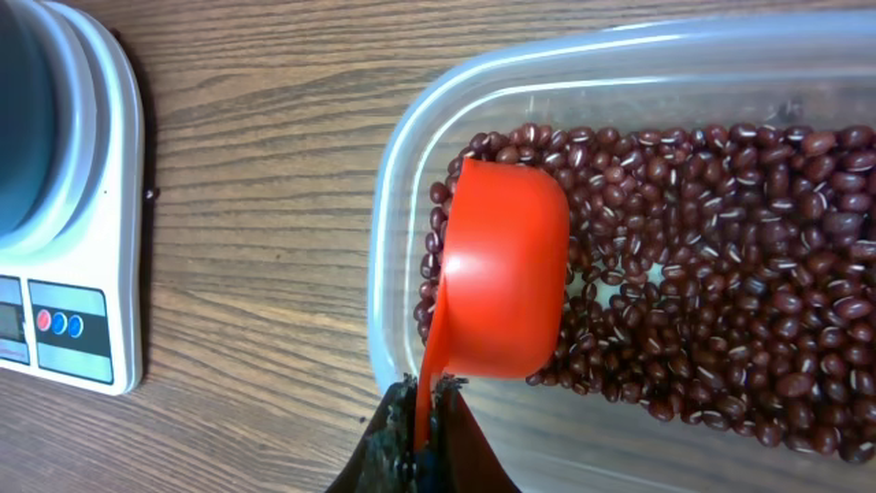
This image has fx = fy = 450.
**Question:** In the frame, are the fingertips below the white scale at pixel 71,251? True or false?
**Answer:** True.

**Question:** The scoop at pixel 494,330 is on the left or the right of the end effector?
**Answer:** Right.

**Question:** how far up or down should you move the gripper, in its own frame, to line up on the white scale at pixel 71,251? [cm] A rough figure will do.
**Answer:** 3 centimeters down.

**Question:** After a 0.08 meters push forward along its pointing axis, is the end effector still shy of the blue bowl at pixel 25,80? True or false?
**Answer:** True.

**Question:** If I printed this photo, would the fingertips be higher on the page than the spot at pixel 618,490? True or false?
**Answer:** True.

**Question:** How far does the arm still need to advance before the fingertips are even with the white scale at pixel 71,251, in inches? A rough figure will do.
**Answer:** 6 inches.

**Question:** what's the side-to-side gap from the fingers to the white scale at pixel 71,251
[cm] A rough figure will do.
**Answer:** 20 centimeters left.

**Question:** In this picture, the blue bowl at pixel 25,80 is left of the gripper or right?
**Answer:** Left.

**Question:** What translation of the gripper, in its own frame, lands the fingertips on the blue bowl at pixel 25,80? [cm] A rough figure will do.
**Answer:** 19 centimeters left / 6 centimeters up / 14 centimeters forward.

